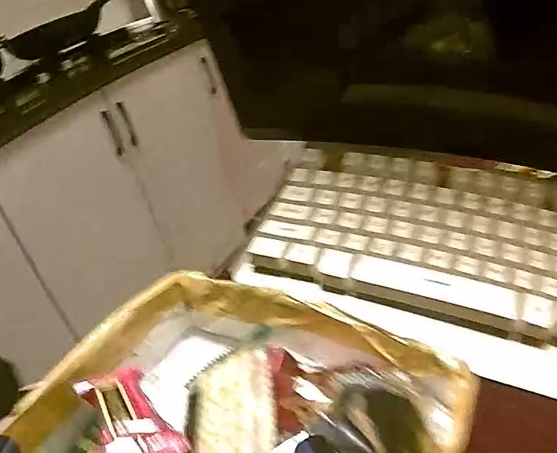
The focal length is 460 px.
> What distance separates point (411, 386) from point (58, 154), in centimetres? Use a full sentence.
From point (411, 386) to point (58, 154) it is 96.0 cm.
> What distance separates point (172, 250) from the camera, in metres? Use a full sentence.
The z-distance from the camera to point (172, 250) is 1.312 m.
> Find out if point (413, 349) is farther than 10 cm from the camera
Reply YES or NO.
YES.
